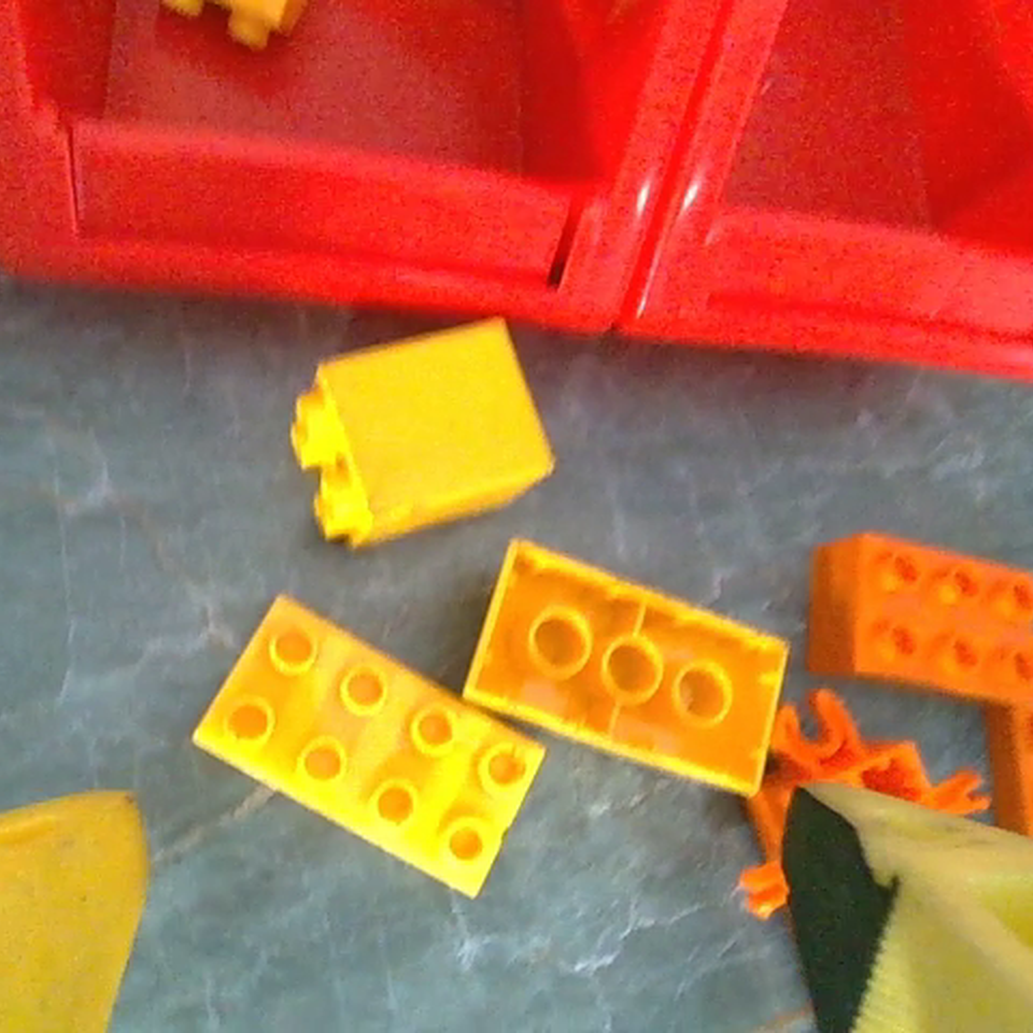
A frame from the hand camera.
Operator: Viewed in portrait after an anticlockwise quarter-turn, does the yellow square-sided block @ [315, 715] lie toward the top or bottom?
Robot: bottom
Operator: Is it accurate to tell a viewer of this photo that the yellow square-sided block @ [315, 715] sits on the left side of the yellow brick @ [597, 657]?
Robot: yes
